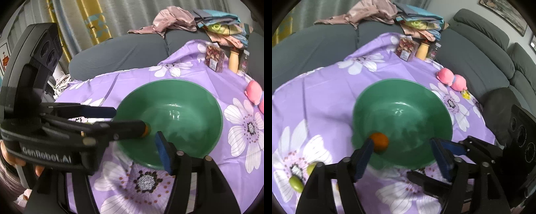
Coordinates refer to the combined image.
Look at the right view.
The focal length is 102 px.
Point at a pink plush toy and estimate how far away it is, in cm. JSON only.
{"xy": [451, 80], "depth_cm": 46.5}
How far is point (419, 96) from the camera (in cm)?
27.0
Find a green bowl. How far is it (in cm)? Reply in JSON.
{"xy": [420, 92], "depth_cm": 26.3}
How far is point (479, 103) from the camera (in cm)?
52.3
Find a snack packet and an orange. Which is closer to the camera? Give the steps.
Snack packet: pixel (405, 49), depth ≈ 45.6 cm
Orange: pixel (379, 143), depth ≈ 18.6 cm
Compare the depths: 18.6 < 45.6
Closer: orange
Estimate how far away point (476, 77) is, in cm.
50.4
